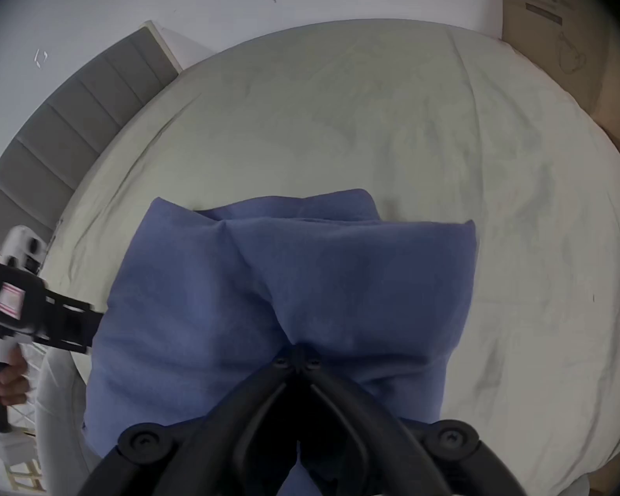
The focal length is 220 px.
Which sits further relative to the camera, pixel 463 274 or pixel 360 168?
pixel 360 168

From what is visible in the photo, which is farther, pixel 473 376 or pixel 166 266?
pixel 166 266

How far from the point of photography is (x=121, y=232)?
20.8 cm

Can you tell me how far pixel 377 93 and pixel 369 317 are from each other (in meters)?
0.24

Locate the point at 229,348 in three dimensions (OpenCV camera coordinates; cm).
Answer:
(-4.7, 5.9, 11.6)

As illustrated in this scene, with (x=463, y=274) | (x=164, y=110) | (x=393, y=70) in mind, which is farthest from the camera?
(x=164, y=110)

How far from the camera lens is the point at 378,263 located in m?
0.11

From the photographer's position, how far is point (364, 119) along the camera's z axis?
18.7 cm

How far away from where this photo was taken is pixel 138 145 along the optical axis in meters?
0.34

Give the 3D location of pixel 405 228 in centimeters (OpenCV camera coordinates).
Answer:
(5.3, -1.1, 11.7)

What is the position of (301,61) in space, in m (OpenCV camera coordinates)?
(-0.008, -0.339, 0.311)

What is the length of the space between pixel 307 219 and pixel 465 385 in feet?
0.45

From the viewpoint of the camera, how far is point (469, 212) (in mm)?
125

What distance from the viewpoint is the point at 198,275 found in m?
0.13

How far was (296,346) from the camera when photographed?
4.07 inches

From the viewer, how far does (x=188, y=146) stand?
24.9cm

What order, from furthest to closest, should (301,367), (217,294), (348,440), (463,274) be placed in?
(217,294)
(463,274)
(301,367)
(348,440)

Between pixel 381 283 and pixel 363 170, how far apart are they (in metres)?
0.09

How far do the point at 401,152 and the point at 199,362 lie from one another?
8.28 inches

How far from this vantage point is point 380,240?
0.12 metres

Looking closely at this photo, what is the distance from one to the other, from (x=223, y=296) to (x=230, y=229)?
1.72 inches
